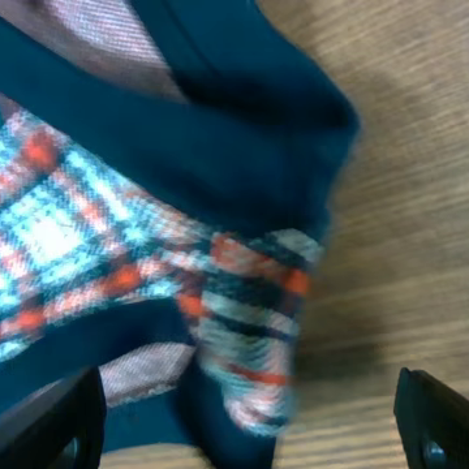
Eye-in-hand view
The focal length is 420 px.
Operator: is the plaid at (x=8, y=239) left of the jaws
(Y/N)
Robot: Y
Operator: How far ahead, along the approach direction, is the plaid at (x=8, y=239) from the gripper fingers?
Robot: 4.0 cm
